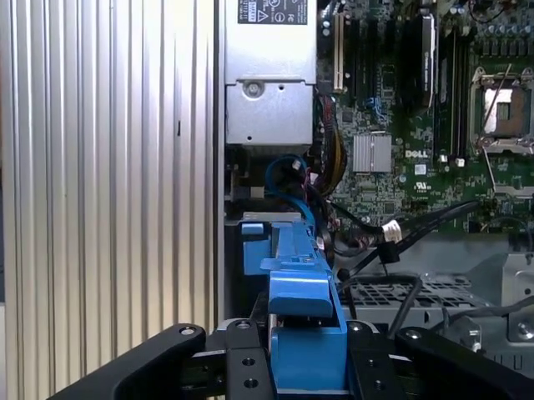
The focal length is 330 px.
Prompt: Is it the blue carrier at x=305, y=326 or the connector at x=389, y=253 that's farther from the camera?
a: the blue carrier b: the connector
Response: b

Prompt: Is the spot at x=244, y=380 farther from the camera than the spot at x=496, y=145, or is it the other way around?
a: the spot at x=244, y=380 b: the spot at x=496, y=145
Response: b

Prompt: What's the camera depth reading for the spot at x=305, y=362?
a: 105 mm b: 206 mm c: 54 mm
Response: a

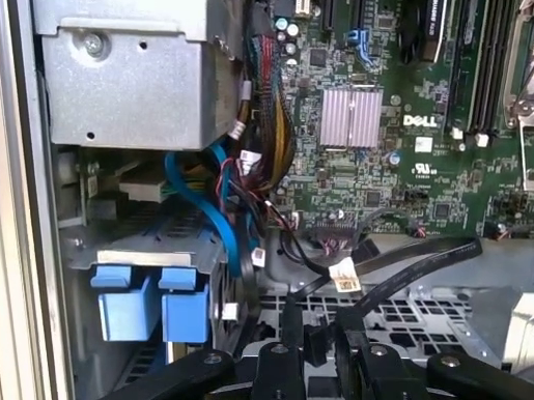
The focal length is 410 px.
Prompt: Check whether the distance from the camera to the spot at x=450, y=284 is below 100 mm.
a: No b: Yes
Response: a

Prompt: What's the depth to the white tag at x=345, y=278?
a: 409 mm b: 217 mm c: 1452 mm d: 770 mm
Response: b

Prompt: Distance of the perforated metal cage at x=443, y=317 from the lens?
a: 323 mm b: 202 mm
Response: a

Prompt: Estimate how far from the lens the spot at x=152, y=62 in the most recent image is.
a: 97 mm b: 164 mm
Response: b

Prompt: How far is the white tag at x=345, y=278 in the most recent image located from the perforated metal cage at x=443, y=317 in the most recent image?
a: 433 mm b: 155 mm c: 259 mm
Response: b

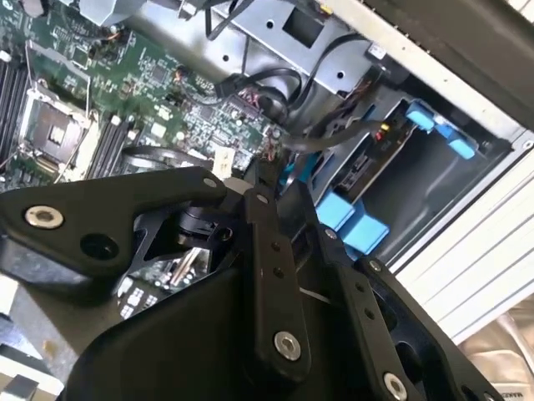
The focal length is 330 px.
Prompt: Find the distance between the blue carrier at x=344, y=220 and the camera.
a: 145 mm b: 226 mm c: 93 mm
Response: b

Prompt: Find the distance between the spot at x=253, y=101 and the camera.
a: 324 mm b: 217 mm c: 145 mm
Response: a

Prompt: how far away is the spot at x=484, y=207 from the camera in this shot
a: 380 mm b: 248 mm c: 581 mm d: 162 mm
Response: a

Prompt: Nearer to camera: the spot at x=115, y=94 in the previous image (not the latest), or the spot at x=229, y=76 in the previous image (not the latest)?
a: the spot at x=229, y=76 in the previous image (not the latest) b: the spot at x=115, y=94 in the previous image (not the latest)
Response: b

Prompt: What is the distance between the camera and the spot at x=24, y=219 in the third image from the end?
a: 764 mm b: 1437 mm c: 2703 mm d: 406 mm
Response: d

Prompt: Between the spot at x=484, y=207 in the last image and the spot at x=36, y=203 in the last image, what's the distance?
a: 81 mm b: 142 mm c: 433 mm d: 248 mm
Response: c

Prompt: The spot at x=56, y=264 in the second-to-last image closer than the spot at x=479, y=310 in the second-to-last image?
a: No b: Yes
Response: b

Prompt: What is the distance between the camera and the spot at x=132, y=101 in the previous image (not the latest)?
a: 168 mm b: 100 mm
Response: a

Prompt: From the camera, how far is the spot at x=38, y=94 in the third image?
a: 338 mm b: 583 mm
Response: a

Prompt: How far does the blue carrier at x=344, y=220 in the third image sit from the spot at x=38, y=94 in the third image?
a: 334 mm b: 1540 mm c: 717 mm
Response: a

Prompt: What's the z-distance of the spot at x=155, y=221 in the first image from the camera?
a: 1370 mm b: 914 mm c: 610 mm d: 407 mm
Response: d

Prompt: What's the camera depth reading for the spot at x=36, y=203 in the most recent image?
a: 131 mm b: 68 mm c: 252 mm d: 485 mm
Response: b

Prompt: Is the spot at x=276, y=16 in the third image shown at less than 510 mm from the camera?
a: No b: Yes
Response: b

